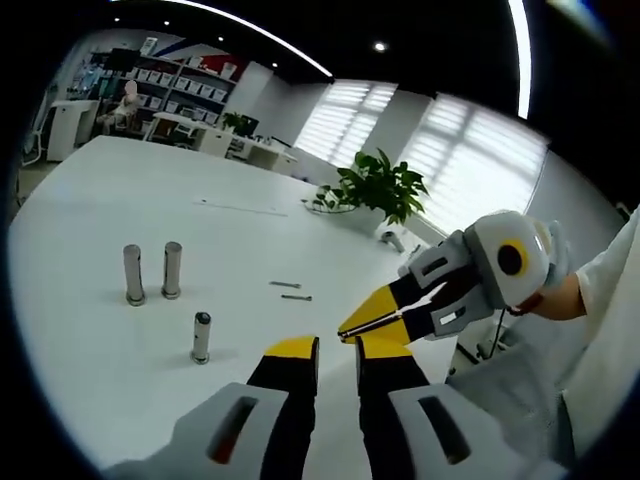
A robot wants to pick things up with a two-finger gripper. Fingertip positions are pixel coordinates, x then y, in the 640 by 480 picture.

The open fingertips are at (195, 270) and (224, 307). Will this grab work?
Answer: No

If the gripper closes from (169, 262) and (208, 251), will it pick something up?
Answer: No

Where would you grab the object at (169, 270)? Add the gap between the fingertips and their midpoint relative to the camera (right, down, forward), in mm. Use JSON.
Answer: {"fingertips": [[154, 267], [188, 271]], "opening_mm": 42, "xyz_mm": [-174, 28, 178]}

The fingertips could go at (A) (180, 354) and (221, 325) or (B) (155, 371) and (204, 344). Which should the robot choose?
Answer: A

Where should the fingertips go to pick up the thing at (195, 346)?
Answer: [[182, 336], [219, 339]]

